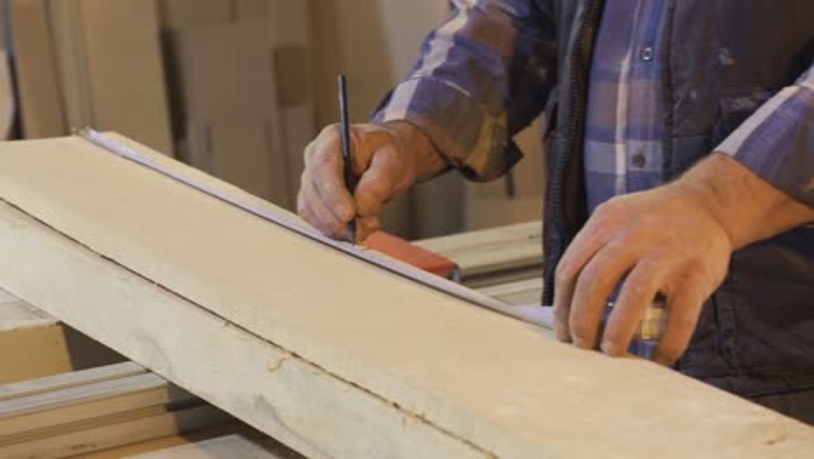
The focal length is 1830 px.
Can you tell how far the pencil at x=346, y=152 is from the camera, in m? Its depth is about 1.47 meters.
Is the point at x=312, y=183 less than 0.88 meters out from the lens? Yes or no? no
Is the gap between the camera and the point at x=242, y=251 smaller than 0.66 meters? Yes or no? no
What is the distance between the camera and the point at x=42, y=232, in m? Its depth is about 1.52 meters.
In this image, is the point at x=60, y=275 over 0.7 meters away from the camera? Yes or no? yes
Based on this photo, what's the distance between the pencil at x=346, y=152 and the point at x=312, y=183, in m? 0.04 meters
